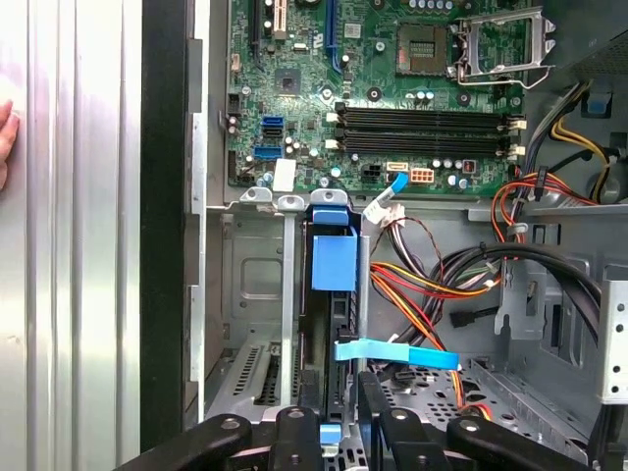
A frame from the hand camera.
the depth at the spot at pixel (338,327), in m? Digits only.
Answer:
0.193
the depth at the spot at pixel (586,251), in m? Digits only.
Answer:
0.251
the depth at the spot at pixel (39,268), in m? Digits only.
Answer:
0.344
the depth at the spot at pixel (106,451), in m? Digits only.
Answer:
0.355
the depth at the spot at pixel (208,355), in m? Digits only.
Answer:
0.273
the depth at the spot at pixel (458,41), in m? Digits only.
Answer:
0.327
